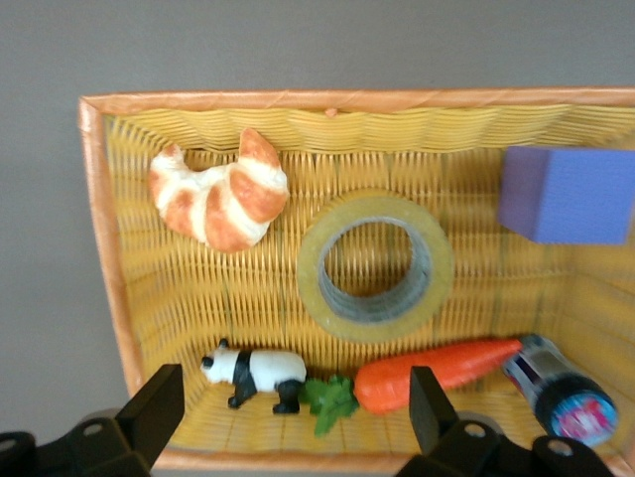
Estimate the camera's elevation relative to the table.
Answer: 316 mm
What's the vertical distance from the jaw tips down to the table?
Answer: 171 mm
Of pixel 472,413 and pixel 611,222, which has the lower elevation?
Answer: pixel 472,413
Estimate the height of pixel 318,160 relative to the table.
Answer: 0 mm
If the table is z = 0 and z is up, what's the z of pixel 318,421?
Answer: 45 mm
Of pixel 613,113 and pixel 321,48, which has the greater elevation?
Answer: pixel 613,113
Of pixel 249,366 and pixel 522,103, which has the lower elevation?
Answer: pixel 249,366
